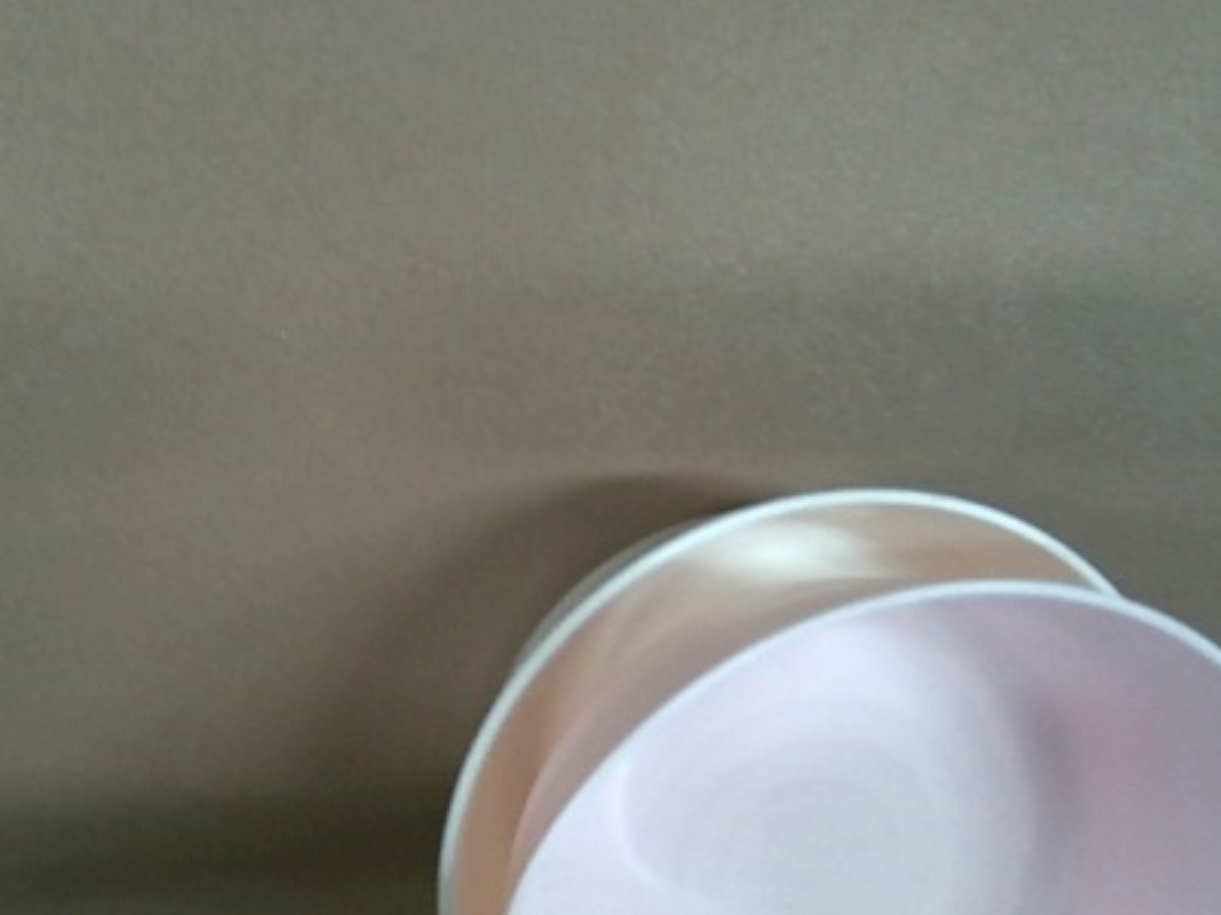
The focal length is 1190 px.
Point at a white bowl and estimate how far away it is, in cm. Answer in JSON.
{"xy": [656, 607], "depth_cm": 19.2}
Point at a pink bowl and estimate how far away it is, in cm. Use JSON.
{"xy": [931, 913], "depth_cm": 21.0}
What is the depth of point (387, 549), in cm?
19.7
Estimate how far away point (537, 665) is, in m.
0.191
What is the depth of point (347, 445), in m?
0.192
